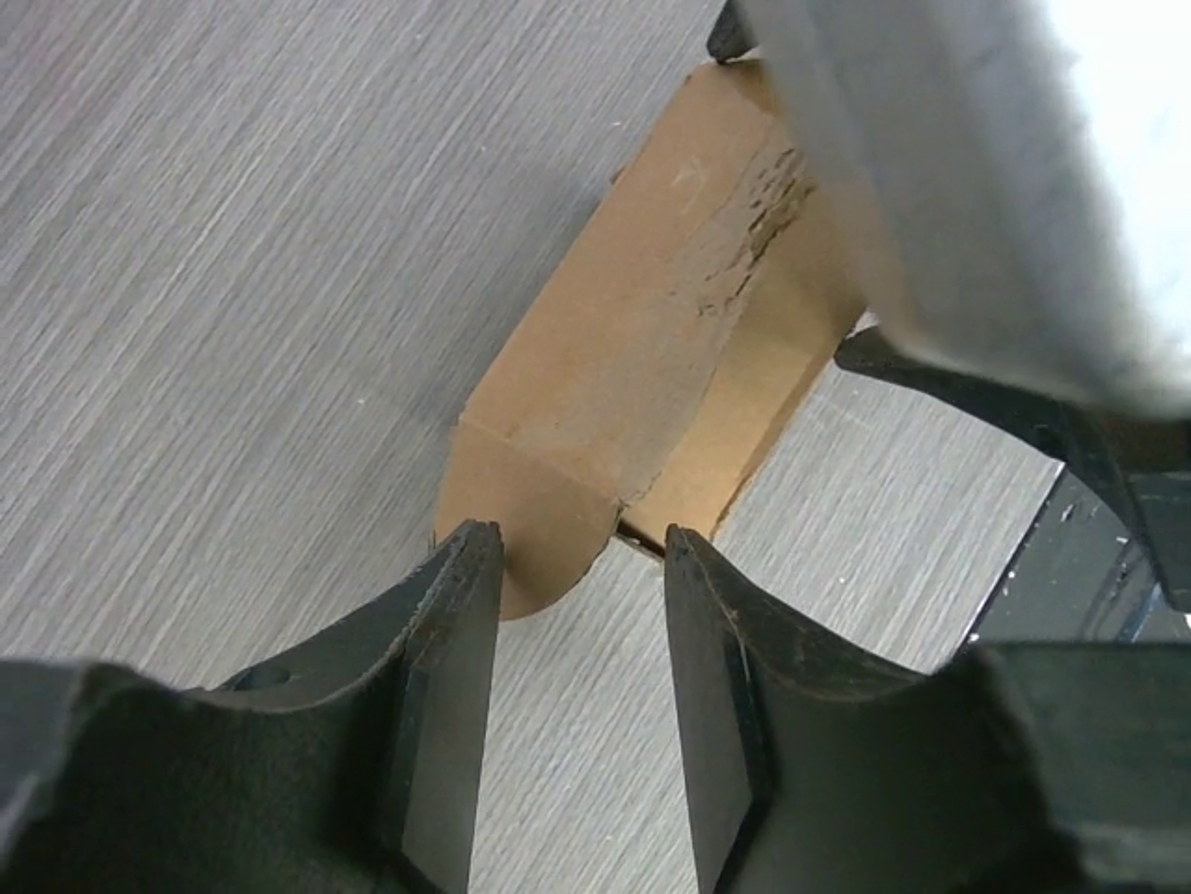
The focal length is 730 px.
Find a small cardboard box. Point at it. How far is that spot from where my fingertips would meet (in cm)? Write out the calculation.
Where the fingertips would meet: pixel (580, 540), depth ~ 14.9 cm
Small cardboard box: pixel (655, 371), depth ~ 14.6 cm
Ahead = object depth - fingertip depth = 14.6 - 14.9 = -0.3 cm
Right of the fingertips ~ 1.5 cm
Down from the fingertips ~ -3.4 cm
Total distance = sqrt(ahead**2 + right**2 + down**2) = sqrt((-0.3)**2 + 1.5**2 + (-3.4)**2) = 3.7 cm
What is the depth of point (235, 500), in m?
0.26
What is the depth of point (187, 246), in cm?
26.3
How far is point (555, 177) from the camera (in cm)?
28.2
